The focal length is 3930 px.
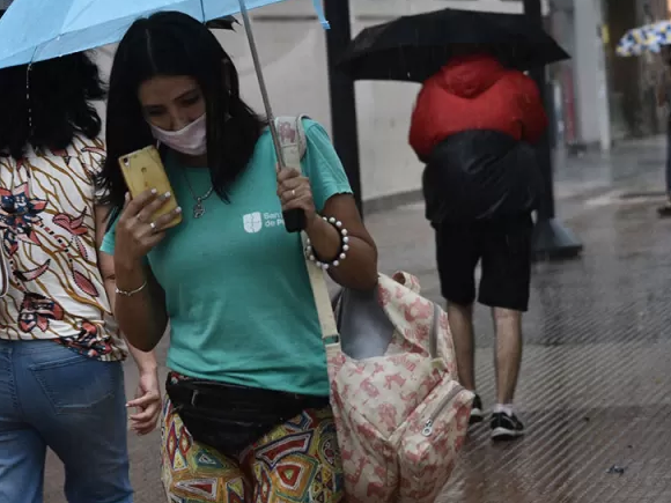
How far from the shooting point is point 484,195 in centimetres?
1643

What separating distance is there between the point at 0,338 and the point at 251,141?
1.24m

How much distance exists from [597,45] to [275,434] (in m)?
65.0

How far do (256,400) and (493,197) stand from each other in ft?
28.3

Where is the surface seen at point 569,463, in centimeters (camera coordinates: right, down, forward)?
(95, 86, 1593)

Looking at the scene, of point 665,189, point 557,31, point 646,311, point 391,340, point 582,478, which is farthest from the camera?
point 557,31

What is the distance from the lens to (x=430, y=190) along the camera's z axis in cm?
1686

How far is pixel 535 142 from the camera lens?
17514mm

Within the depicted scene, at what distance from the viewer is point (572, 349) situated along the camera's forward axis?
22.5 meters

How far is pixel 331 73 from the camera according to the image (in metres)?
26.9

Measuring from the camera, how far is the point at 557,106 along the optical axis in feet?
226

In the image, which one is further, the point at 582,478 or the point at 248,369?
the point at 582,478

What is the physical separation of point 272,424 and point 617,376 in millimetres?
12517

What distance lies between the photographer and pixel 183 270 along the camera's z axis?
7987 mm

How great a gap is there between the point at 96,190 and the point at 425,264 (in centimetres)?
2450

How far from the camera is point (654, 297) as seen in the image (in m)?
26.7

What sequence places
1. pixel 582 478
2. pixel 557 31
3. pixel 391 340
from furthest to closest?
pixel 557 31 > pixel 582 478 > pixel 391 340

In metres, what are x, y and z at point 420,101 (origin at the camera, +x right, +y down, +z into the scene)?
(0.37, -0.65, 17.03)

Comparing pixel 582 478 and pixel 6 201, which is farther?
pixel 582 478

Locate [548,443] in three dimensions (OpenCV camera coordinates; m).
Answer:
(0.92, 0.82, 16.90)

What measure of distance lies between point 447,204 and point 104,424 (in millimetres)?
7667

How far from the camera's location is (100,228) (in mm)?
9209

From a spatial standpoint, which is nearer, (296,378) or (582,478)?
(296,378)
